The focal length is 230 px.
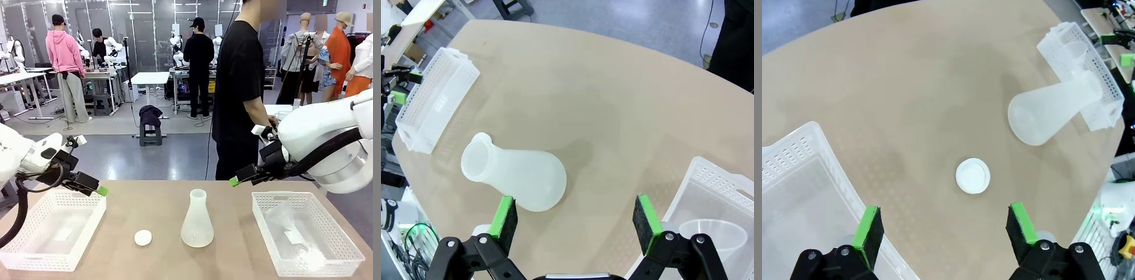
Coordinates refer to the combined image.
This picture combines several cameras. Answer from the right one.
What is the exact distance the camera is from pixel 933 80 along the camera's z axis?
14.38 inches

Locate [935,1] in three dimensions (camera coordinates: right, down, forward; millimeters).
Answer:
(-28, -303, 434)

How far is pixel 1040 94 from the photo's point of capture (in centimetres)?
35.5

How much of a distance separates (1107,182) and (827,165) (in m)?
0.87

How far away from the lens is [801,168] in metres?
0.24

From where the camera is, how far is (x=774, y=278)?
184 mm

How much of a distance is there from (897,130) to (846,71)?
4.78 inches

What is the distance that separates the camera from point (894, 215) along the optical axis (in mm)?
279

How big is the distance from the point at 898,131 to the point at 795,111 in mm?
152

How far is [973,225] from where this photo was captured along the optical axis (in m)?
0.32

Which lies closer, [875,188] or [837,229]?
[837,229]

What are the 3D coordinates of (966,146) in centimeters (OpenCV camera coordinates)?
(2.8, 1.1, 35.3)

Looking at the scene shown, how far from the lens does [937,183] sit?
0.32 metres

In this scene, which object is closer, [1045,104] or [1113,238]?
[1045,104]

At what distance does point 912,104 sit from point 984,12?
328mm

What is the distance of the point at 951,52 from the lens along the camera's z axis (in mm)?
401
